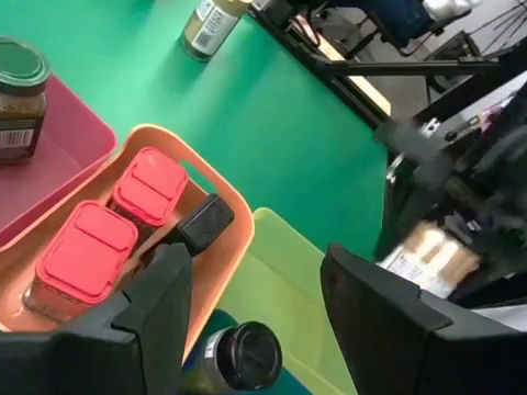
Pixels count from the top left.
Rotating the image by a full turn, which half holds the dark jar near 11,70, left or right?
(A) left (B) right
(A) left
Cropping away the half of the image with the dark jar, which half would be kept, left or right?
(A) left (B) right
(B) right
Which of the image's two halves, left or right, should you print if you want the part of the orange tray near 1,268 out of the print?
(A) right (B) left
(A) right
